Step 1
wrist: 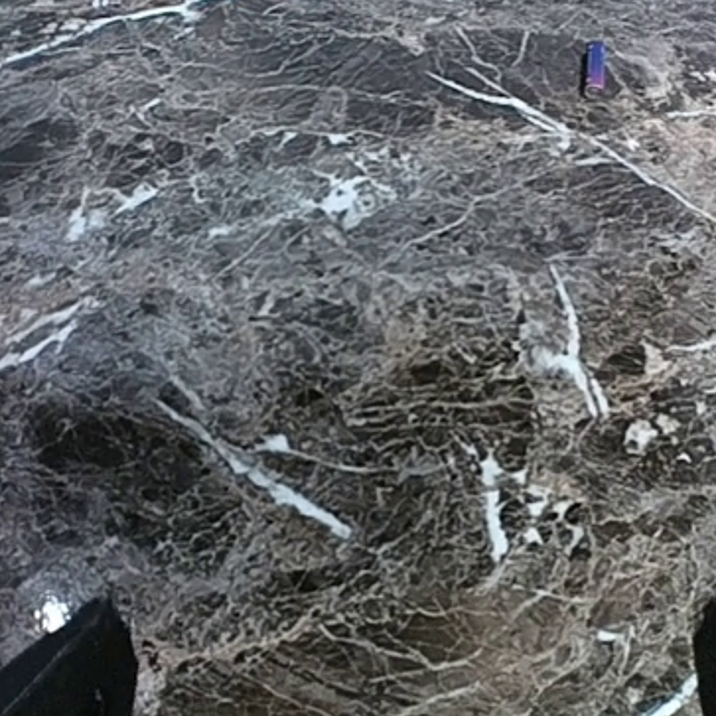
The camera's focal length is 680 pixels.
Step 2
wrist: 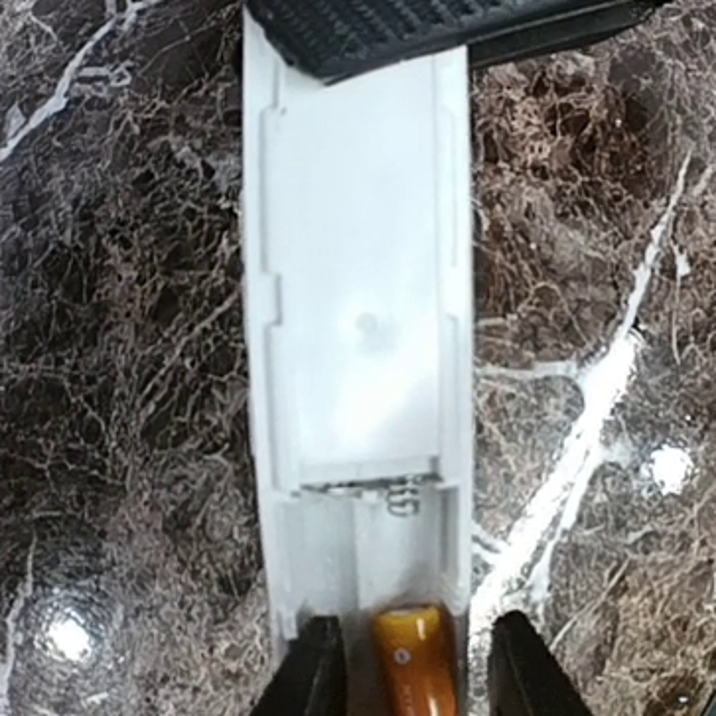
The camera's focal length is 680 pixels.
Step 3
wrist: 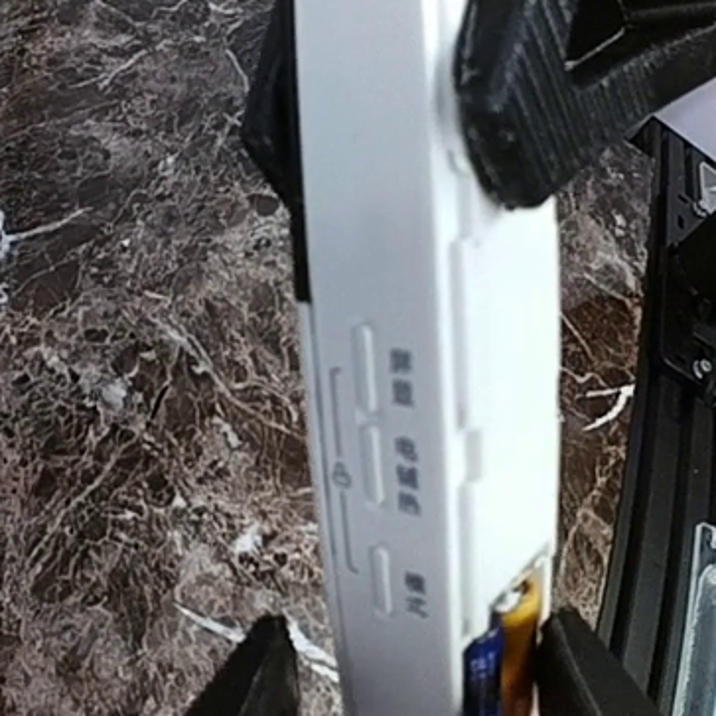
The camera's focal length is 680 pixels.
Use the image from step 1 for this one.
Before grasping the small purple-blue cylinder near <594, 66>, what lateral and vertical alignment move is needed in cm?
right by 10.4 centimeters; up by 5.3 centimeters
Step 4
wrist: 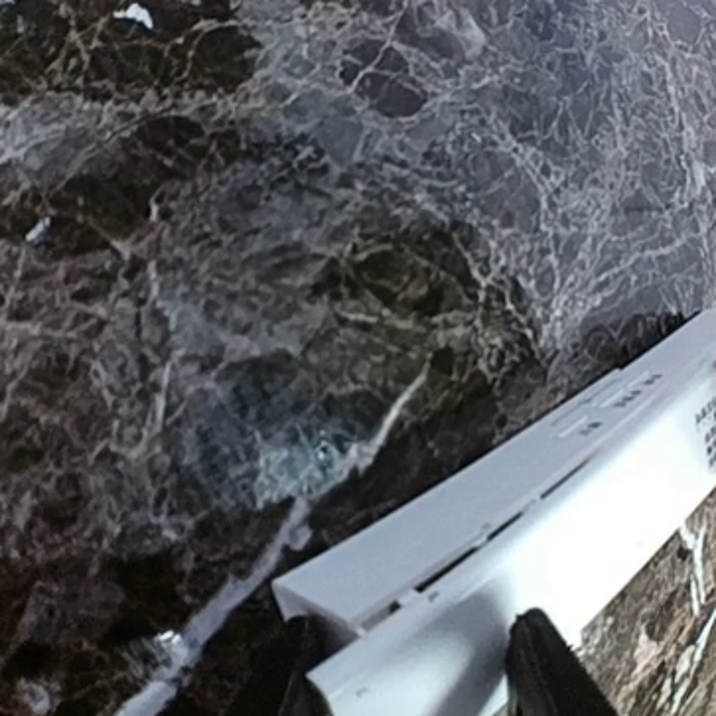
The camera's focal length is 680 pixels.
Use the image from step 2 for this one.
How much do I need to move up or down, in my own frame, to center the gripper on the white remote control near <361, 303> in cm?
up by 5.1 centimeters
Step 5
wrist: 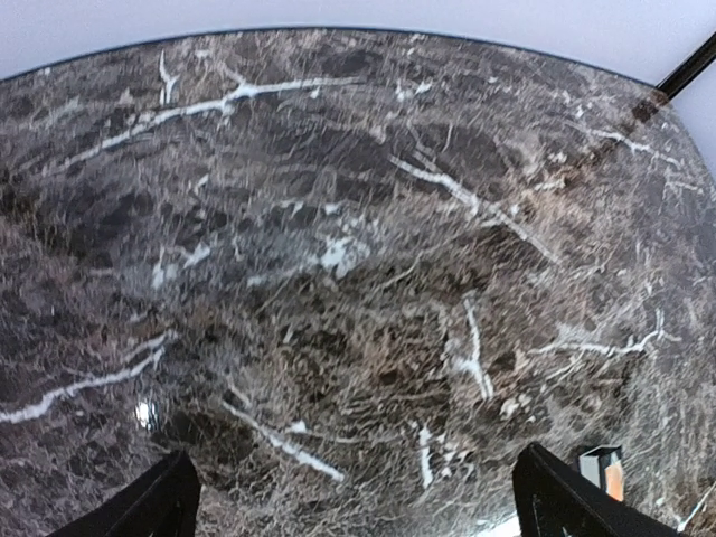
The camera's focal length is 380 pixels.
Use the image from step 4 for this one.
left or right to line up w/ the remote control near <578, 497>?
right
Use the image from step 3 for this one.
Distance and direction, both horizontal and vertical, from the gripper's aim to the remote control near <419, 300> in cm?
left by 0.1 centimeters; up by 5.8 centimeters
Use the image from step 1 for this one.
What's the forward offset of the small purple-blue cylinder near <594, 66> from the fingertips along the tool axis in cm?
31.5 centimeters
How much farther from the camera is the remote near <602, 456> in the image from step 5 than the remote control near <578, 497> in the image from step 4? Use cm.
10.9 centimeters
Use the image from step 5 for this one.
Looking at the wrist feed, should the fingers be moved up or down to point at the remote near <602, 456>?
down
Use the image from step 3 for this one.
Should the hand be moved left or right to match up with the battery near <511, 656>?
right
